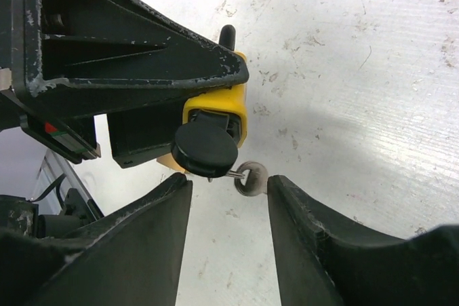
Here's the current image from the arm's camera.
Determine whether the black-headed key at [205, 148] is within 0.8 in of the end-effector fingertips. no
